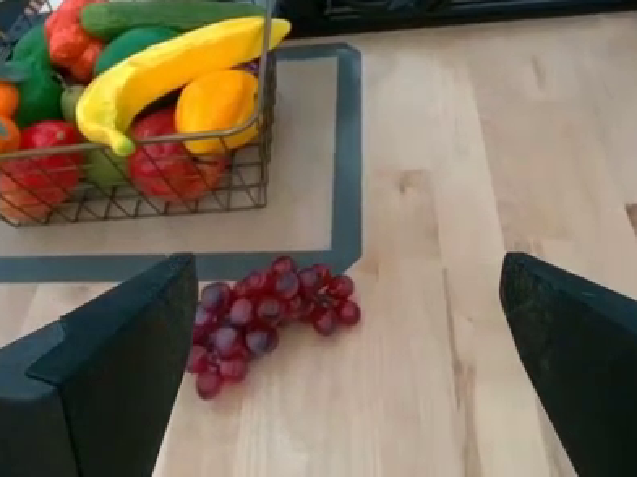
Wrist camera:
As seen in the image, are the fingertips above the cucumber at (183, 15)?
No.
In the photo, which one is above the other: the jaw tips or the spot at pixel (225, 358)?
In the photo, the jaw tips are above the spot at pixel (225, 358).
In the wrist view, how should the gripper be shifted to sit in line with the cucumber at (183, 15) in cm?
Roughly 10.9 cm to the left and 4.3 cm up.
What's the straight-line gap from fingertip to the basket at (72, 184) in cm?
Distance is 38.5 cm.
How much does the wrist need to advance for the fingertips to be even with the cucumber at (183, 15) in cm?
The cucumber at (183, 15) is 36.6 cm ahead.
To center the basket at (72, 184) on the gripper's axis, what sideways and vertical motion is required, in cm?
To line the gripper up with the basket at (72, 184) in its own frame, it should move 20.2 cm to the left and 8.9 cm down.
